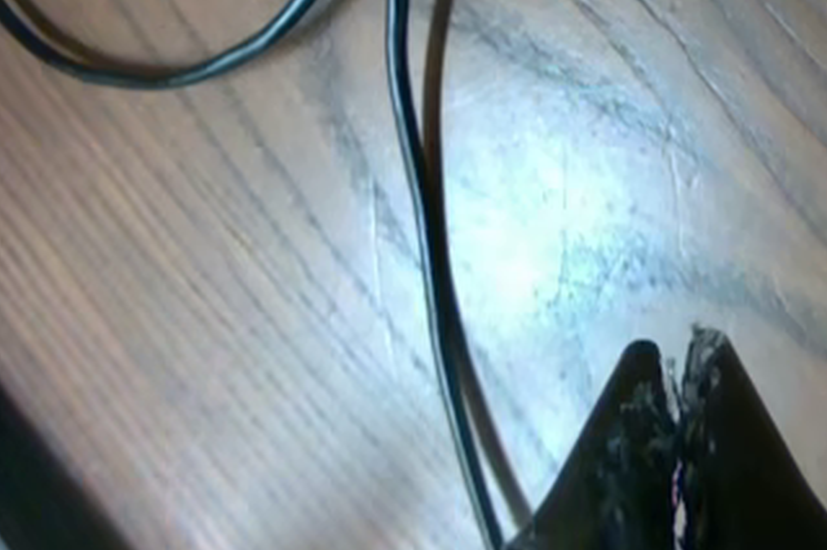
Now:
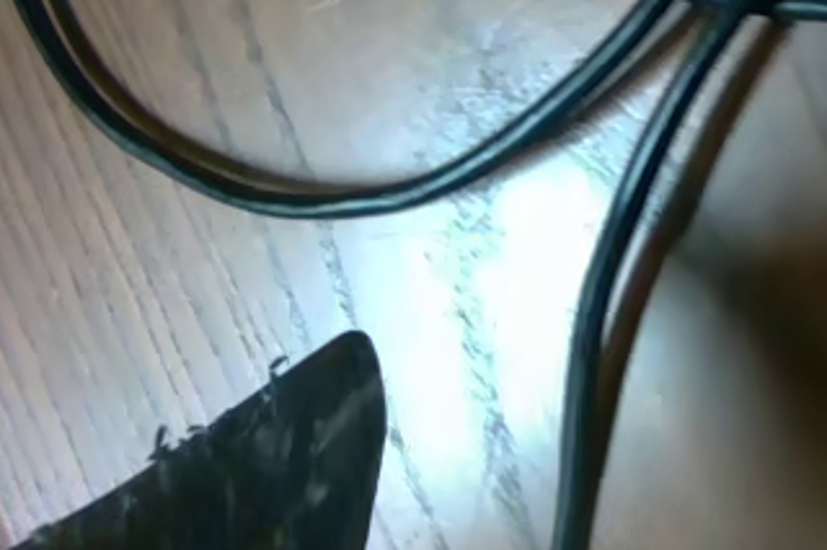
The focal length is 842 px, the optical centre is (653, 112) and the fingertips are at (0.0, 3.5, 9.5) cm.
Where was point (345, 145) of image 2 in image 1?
[230, 31]
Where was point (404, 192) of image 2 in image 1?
[263, 35]
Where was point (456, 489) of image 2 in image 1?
[356, 239]
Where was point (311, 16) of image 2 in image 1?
out of view
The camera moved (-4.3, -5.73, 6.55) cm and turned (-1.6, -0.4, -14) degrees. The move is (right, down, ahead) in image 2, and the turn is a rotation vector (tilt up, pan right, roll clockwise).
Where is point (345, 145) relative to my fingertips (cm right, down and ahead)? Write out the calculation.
Same point in image 1: (230, 31)
Lens distortion: small
Corrected for the turn = (230, 31) rotated by (1.6, 0.4, 14) degrees = (270, -92)
Disparity in y = -92 − 145 = -237 px
Pixels from centre = -92 − 112 = -204 px
Depth = (focal length × move down − pixels from centre × move ahead) / disparity = (842 × (-5.73) − (-204) × 6.55) / (-237) = (-4824.66 − (-1336.2)) / (-237) = -3488.46 / (-237) = 14.7 cm
Right of the camera = (x − centre x) × depth / focal length = (345 − 653) × 14.7 / 842 = -5.4 cm
Down from the camera = (y − centre y) × depth / focal length = (145 − 112) × 14.7 / 842 = 0.6 cm
From the fingertips = (right, down, depth) − fingertips = (-5.4, 0.6, 14.7) − (0.0, 3.5, 9.5) = (-5.4, -2.9, 5.2) cm
Between the fingers? no
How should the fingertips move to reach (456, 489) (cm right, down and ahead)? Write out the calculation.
Same point in image 1: (356, 239)
Lens distortion: small
Corrected for the turn = (356, 239) rotated by (1.6, 0.4, 14) degrees = (344, 141)
Disparity in y = 141 − 489 = -348 px
Pixels from centre = 141 − 112 = 29 px
Depth = (focal length × move down − pixels from centre × move ahead) / disparity = (842 × (-5.73) − 29 × 6.55) / (-348) = (-4824.66 − 189.95) / (-348) = -5014.61 / (-348) = 14.4 cm
Right of the camera = (x − centre x) × depth / focal length = (456 − 653) × 14.4 / 842 = -3.4 cm
Down from the camera = (y − centre y) × depth / focal length = (489 − 112) × 14.4 / 842 = 6.4 cm
From the fingertips = (right, down, depth) − fingertips = (-3.4, 6.4, 14.4) − (0.0, 3.5, 9.5) = (-3.4, 2.9, 4.9) cm
Between the fingers? no
